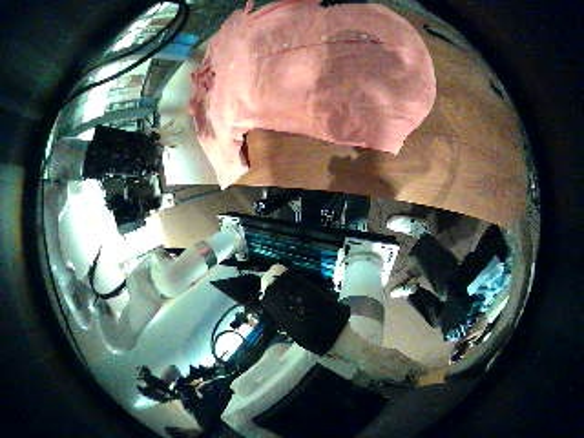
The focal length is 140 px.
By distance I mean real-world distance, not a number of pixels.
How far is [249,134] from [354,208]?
0.59 m

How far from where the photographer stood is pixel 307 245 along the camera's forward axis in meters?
0.38

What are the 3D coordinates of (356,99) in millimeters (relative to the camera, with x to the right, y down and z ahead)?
(106, -177, 154)

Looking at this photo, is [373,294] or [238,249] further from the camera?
[238,249]

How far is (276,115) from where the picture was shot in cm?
21.8

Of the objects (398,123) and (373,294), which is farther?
(373,294)

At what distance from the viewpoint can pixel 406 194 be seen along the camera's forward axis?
180 millimetres

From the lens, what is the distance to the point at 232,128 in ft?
0.91

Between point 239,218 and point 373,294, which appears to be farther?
point 239,218

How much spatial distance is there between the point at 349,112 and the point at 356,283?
0.30 m

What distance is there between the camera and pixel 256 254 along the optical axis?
50.3 centimetres

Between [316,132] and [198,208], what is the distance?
94.64 inches

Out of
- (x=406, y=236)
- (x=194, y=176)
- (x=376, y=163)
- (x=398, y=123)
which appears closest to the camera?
(x=398, y=123)

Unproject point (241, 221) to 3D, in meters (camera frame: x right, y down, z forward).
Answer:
(-0.159, 0.022, 0.470)

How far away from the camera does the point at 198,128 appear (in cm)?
33.8

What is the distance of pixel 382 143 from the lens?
16.7cm

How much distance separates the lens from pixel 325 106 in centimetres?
17.8

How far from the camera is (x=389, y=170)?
18.3cm

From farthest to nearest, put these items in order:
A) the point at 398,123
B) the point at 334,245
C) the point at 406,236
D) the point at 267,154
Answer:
the point at 406,236 → the point at 334,245 → the point at 267,154 → the point at 398,123

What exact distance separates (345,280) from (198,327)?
26.66 inches

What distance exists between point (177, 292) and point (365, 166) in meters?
0.53

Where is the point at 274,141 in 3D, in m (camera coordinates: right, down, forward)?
(-0.026, -0.151, 0.261)

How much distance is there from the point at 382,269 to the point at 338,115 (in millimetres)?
330
